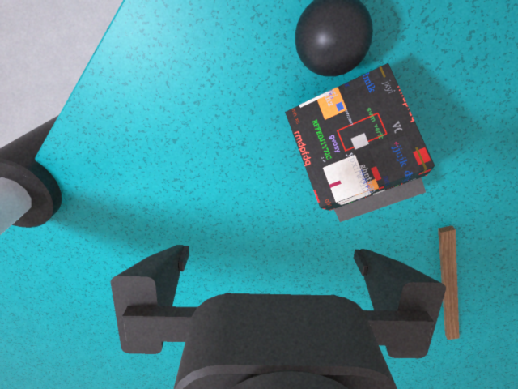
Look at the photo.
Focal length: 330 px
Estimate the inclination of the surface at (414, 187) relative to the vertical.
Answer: About 90 degrees
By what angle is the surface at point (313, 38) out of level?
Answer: About 35 degrees
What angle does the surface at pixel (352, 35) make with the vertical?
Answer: About 68 degrees
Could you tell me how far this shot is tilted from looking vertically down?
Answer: About 32 degrees
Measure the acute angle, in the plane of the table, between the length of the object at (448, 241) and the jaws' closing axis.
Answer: About 70 degrees
